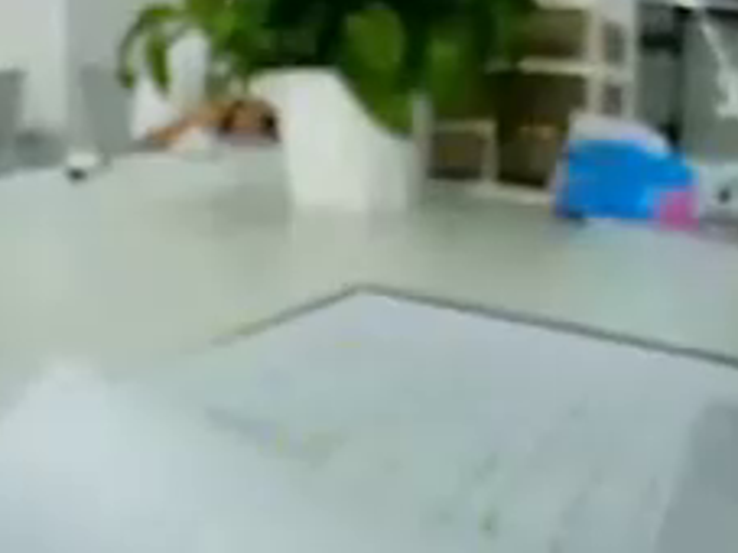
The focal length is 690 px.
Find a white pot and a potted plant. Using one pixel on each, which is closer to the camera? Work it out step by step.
White pot: at (346, 164), depth ~ 62.4 cm
Potted plant: at (369, 11), depth ~ 51.4 cm
Depths: 51.4 < 62.4
Closer to the camera: potted plant
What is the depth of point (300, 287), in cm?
39.1
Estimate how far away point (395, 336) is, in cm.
31.5
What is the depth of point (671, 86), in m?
4.711
